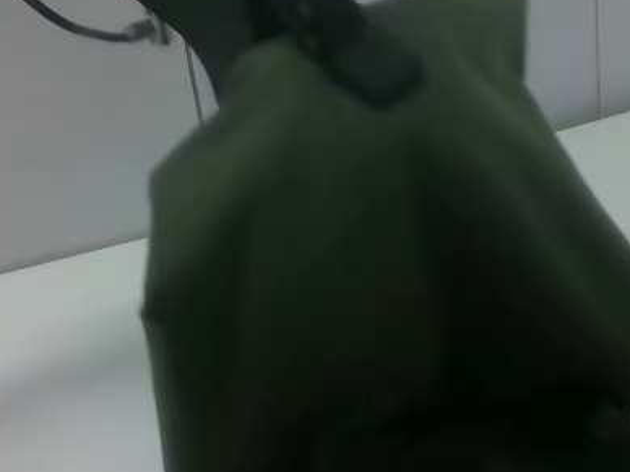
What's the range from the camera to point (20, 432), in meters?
0.508

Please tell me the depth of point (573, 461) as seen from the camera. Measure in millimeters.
392

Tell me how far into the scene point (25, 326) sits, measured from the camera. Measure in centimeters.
64.1

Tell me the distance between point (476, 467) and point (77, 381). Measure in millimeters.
255

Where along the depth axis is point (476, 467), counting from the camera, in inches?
15.5

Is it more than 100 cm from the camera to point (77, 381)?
no

